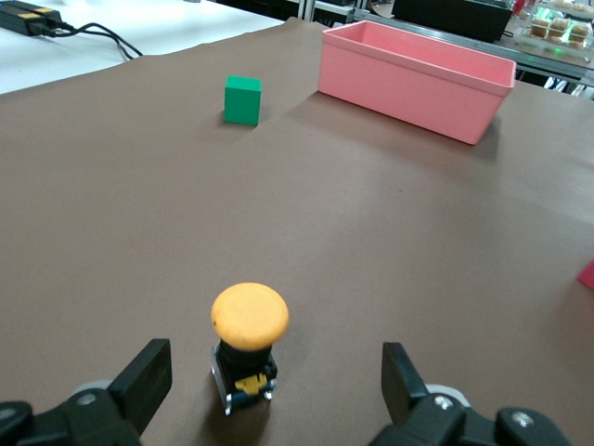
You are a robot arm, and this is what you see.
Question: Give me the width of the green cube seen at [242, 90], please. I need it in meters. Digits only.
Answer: 0.048

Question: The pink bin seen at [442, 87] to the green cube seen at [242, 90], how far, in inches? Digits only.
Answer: 12.3

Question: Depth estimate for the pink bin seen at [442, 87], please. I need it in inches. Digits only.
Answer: 22.1

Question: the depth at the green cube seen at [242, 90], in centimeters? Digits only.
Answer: 48.0

